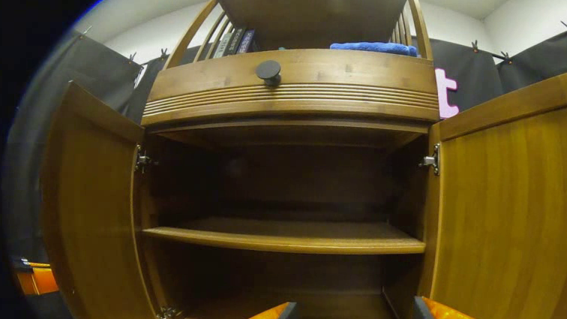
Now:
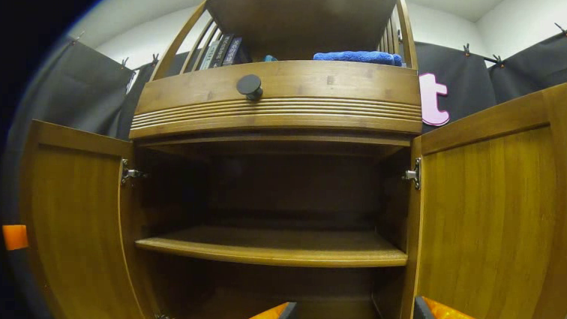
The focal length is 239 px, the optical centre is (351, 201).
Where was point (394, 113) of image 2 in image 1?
[412, 101]
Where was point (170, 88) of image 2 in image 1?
[185, 75]
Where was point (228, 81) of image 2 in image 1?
[246, 67]
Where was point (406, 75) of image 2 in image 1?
[421, 65]
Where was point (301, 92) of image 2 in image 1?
[319, 79]
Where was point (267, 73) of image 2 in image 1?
[285, 60]
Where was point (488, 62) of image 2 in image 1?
[496, 59]
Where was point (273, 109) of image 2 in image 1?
[291, 94]
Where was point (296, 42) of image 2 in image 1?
[307, 36]
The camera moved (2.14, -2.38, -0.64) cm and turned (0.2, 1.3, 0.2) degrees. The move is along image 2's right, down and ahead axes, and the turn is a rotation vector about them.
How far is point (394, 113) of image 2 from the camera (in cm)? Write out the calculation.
Match in image 1: (412, 101)
Lens distortion: too large to triangulate
Depth ~ 37.5 cm
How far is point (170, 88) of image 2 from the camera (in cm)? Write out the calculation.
Match in image 1: (185, 75)
Lens distortion: too large to triangulate
Depth ~ 30.1 cm
